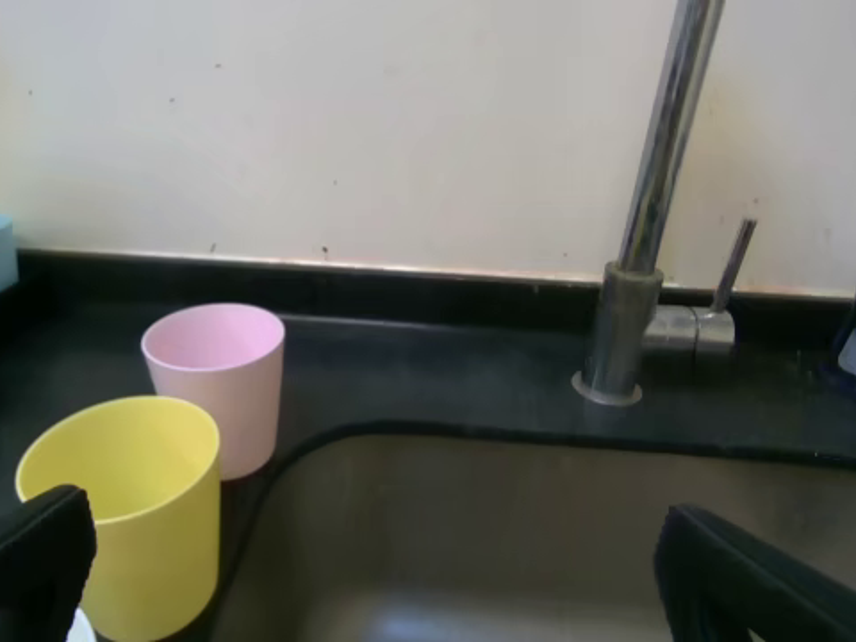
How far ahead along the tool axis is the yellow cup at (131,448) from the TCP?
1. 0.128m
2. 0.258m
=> 1. 0.128m
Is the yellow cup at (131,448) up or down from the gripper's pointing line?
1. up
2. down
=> 2. down
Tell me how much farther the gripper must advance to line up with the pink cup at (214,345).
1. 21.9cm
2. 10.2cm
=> 1. 21.9cm
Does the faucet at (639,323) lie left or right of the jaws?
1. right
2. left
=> 1. right
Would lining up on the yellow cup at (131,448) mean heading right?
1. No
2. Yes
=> 1. No
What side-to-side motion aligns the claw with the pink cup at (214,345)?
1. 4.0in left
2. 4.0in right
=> 1. 4.0in left
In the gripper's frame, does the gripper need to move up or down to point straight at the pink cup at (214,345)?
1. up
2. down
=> 2. down
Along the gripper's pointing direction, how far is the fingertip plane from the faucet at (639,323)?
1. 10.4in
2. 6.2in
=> 1. 10.4in
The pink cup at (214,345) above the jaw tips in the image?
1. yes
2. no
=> 1. yes
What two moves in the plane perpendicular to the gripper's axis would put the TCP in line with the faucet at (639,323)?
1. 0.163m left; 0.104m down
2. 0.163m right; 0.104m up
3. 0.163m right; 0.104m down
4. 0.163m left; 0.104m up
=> 3. 0.163m right; 0.104m down
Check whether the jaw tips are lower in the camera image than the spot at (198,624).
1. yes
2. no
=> 2. no
